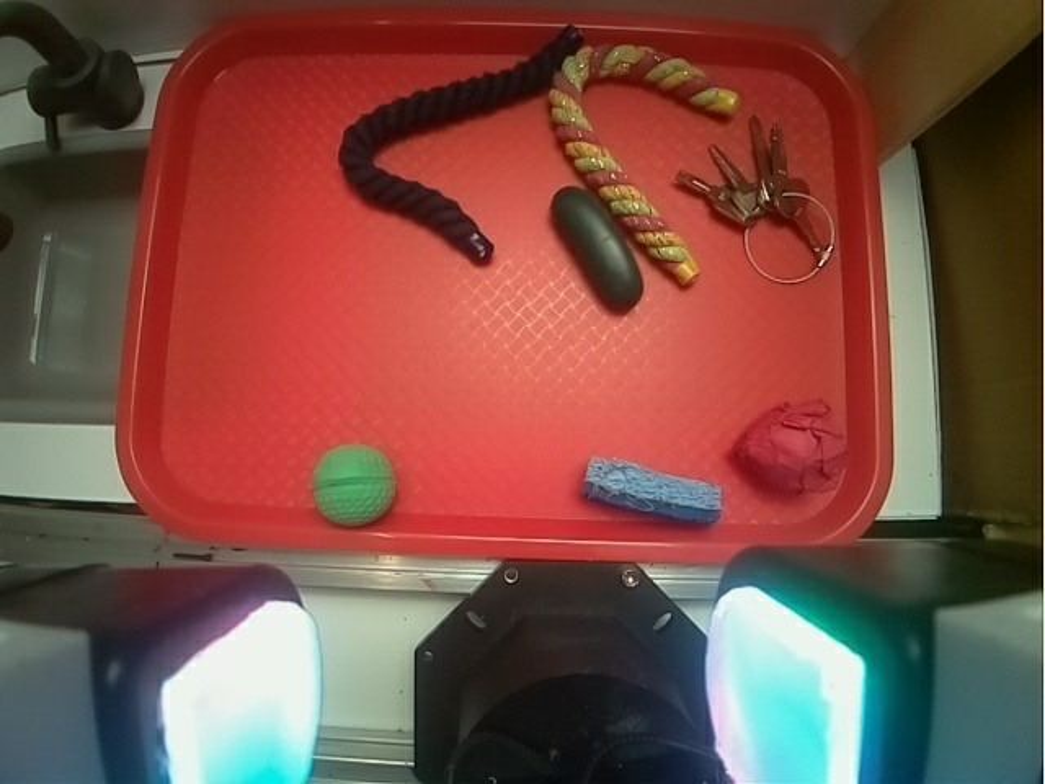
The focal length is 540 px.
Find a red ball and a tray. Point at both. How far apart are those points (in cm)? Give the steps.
Red ball: at (792, 446), depth ≈ 25.5 cm
Tray: at (490, 531), depth ≈ 26.6 cm
Difference in the image plane ≈ 15.2 cm
Depth difference = 26.6 - 25.5 = 1.1 cm
Distance = sqrt(difference in the image plane^2 + depth difference^2) = sqrt(15.2^2 + 1.1^2) = 15.2 cm
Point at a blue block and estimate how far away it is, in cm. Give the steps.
Location: (652, 489)
Edges: (585, 477), (722, 507)
Size in the image = sqrt((722 - 585)^2 + (507 - 477)^2) = 140 px
Real size ≈ 6.6 cm
Depth = focal length * real size / size in the image = 540 * 6.6 / 140 = 25.5 cm
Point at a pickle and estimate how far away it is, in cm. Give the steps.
Location: (596, 249)
Edges: (562, 188), (634, 305)
Size in the image = sqrt((634 - 562)^2 + (305 - 188)^2) = 137 px
Real size ≈ 7.2 cm
Depth = focal length * real size / size in the image = 540 * 7.2 / 137 = 28.4 cm
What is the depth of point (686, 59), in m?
0.301
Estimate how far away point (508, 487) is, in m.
0.278
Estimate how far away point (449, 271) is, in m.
0.288
